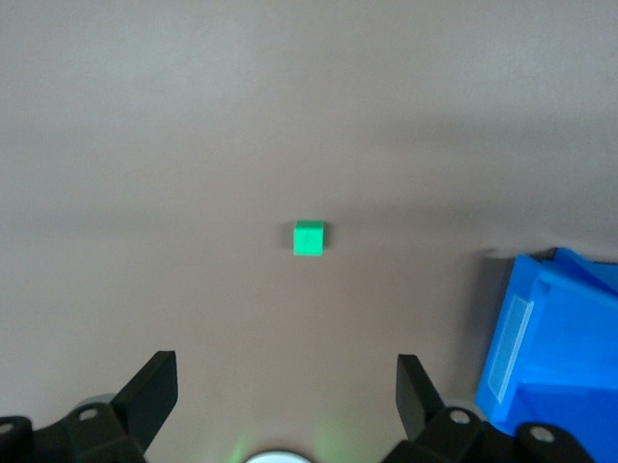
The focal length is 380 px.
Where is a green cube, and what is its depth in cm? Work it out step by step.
Pixel: (307, 238)
Edge pixels: (293, 238), (323, 238)
Apparent size = 323 − 293 = 30 px
True size ≈ 3.7 cm
Depth = focal length × true size / apparent size = 380 × 3.7 / 30 = 46.9 cm
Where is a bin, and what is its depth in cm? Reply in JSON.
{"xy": [560, 358], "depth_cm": 52.7}
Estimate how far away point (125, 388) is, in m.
0.120
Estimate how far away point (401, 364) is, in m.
0.143
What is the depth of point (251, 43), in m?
0.402
